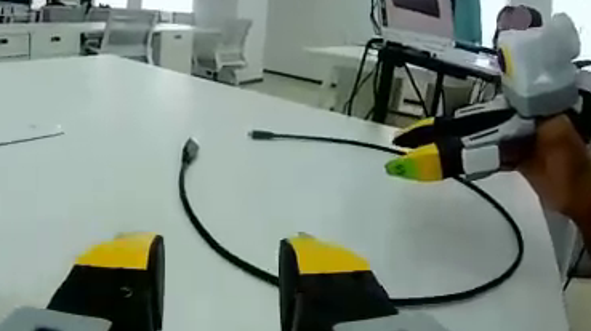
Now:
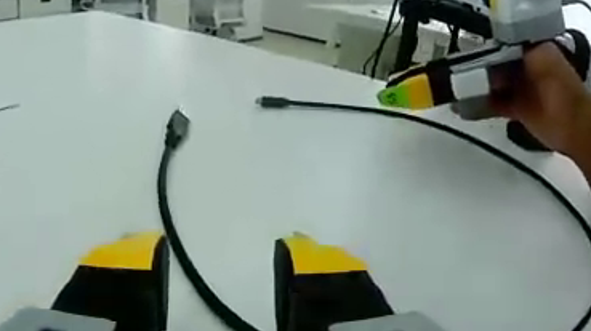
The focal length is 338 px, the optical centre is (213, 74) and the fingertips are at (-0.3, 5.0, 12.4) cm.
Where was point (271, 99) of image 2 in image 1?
[260, 133]
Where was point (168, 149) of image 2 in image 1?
[185, 166]
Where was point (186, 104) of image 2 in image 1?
[196, 135]
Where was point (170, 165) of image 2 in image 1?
[186, 178]
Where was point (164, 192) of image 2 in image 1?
[185, 196]
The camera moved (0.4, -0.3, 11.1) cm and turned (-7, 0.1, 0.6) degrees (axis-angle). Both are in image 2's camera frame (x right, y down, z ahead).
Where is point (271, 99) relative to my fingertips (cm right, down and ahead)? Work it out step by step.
In image 1: (260, 133)
Lens distortion: too large to triangulate
Estimated depth ≈ 35.8 cm
Right of the camera ≈ 6.3 cm
Down from the camera ≈ 2.7 cm
Offset = (right, down, depth) − fingertips = (6.3, 2.7, 35.8) − (-0.3, 5.0, 12.4) = (6.6, -2.3, 23.4) cm
Between the fingers? no
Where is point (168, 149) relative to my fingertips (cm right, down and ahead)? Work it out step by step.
In image 1: (185, 166)
Lens distortion: small
Without the rotation = (185, 166) rotated by (7, -0.1, -0.6) degrees = (186, 123)
Parallax in y = 123 − 149 = -26 px
Pixels from centre = 123 − 74 = 49 px
Depth = (focal length × move down − pixels from centre × move ahead) / parallax = (338 × (-0.3) − 49 × 11.1) / (-26) = (-101.4 − 543.9) / (-26) = -645.3 / (-26) = 24.8 cm
Right of the camera = (x − centre x) × depth / focal length = (168 − 213) × 24.8 / 338 = -3.3 cm
Down from the camera = (y − centre y) × depth / focal length = (149 − 74) × 24.8 / 338 = 5.5 cm
Offset = (right, down, depth) − fingertips = (-3.3, 5.5, 24.8) − (-0.3, 5.0, 12.4) = (-3.0, 0.5, 12.4) cm
Between the fingers? no
